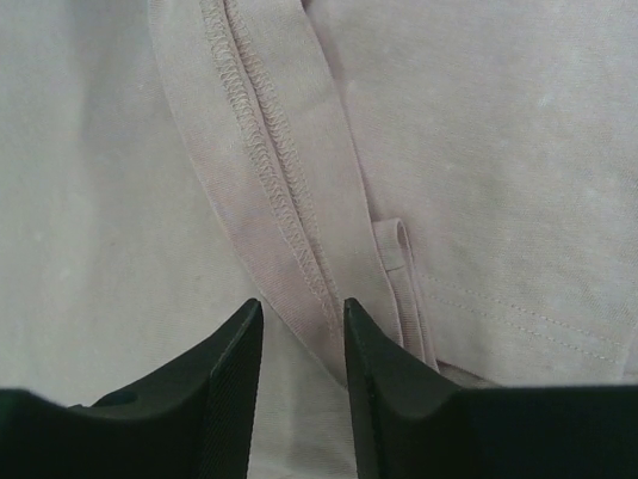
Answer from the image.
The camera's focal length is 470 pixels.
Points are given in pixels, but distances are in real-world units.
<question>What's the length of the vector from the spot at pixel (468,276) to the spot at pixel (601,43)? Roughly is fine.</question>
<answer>84 mm</answer>
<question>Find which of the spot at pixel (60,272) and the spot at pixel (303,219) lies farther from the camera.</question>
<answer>the spot at pixel (60,272)</answer>
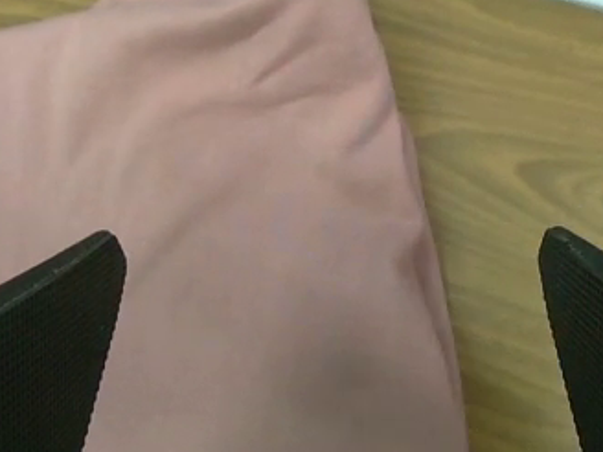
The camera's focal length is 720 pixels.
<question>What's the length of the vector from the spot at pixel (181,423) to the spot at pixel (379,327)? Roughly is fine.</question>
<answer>75 mm</answer>
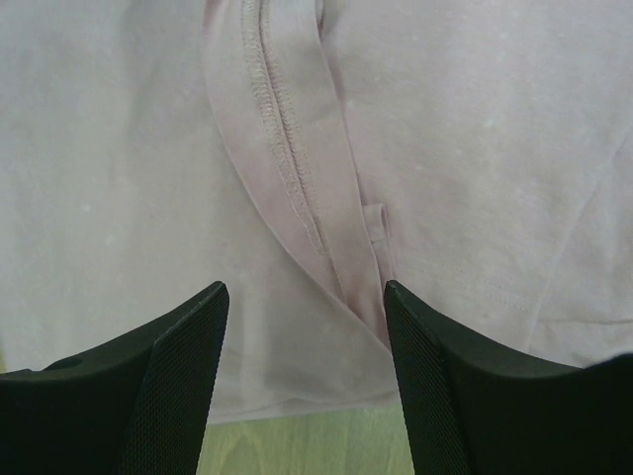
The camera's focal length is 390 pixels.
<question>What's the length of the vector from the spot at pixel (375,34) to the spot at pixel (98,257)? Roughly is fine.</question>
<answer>184 mm</answer>
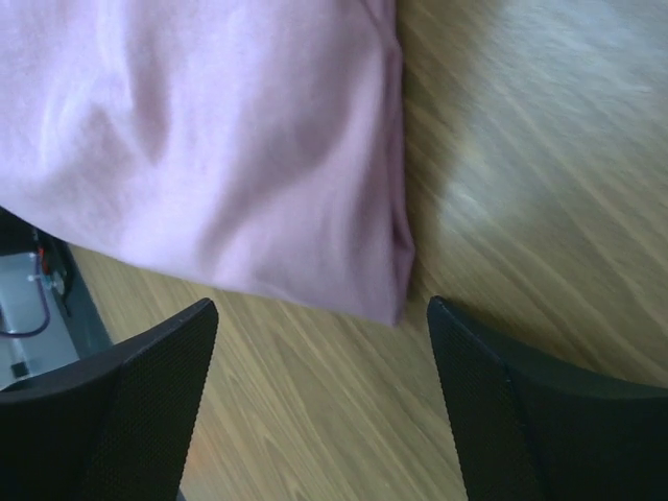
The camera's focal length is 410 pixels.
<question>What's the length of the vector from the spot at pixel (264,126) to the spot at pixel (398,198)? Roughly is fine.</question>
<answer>52 mm</answer>
